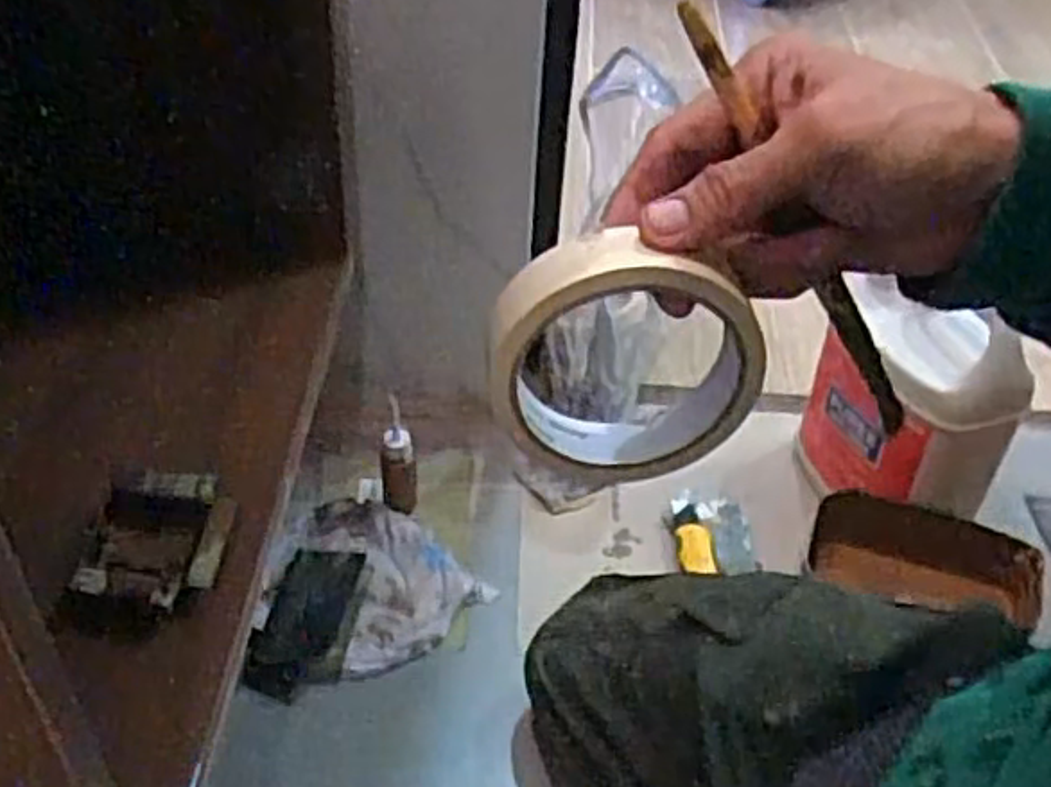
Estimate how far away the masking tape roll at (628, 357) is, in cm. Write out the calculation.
Edge pixels: (489, 357), (767, 357)
Real size ≈ 10.0 cm
Size in the image = 767 − 489 = 278 px
Focal length ≈ 1100 px
Distance from the camera = focal length × real size / size in the image = 1100 × 10.0 / 278 = 39.6 cm
